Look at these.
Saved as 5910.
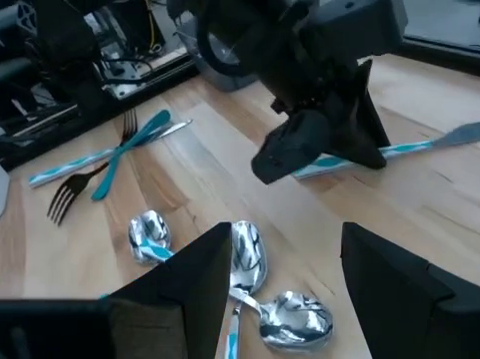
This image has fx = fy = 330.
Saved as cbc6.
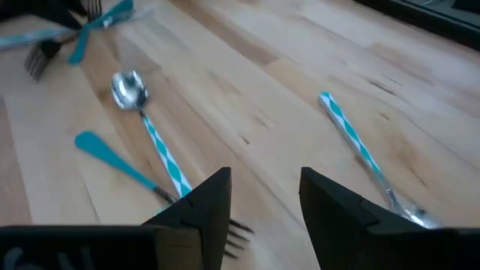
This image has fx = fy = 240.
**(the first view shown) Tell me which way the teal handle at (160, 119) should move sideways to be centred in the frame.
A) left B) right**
B

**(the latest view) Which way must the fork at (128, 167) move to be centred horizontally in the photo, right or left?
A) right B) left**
A

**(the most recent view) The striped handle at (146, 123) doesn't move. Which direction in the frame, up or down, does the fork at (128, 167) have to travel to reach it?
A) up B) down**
A

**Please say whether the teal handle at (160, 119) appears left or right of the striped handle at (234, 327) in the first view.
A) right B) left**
B

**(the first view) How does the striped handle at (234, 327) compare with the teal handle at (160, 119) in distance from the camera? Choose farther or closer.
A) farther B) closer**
B

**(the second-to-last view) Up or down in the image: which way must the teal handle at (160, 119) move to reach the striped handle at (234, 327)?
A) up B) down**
B

